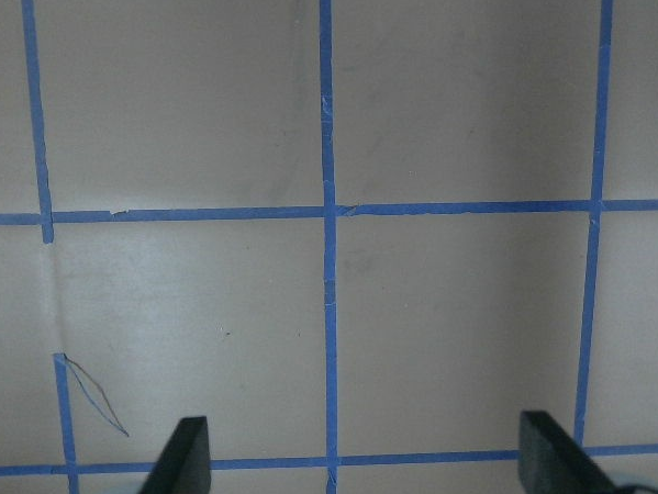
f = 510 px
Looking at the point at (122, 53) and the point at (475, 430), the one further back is the point at (475, 430).
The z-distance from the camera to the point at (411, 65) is 43.1 centimeters.
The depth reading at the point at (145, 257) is 45.1 centimeters.
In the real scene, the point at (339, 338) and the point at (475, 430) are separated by 16.0 centimeters, point to point.
